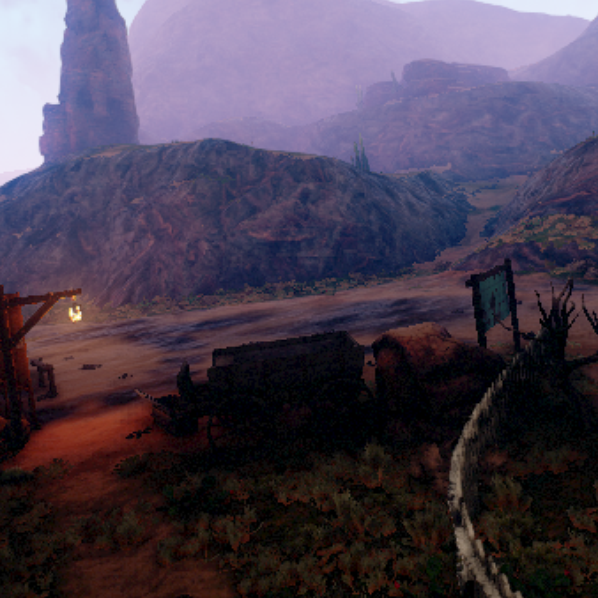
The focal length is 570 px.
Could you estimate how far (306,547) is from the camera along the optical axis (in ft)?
23.2

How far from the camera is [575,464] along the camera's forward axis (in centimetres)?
823

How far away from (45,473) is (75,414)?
398cm

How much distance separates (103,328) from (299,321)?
11.6 meters

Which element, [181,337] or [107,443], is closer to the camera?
[107,443]

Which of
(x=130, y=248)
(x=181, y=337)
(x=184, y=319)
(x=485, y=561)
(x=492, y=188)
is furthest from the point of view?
(x=492, y=188)

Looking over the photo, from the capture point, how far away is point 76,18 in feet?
221

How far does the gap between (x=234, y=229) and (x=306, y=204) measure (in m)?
5.64

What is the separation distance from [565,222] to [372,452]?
27.4 metres

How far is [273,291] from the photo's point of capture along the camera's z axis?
35830 millimetres

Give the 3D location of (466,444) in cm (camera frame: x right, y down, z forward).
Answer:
(207, 176, 718)

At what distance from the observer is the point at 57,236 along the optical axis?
48349 millimetres

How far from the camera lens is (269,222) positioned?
134 ft

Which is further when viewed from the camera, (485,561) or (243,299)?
(243,299)

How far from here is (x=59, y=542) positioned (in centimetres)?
784

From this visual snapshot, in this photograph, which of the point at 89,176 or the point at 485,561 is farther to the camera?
the point at 89,176

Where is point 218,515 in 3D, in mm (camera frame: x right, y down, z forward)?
(-1093, 2911, 8169)

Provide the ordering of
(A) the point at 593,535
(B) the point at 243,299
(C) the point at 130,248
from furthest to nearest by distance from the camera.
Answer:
(C) the point at 130,248, (B) the point at 243,299, (A) the point at 593,535

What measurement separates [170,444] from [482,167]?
60083 mm

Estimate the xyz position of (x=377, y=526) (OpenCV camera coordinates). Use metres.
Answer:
(0.97, 2.72, 7.23)

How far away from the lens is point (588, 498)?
7309mm

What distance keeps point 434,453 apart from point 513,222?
31.7 m

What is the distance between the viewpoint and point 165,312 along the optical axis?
3344 cm
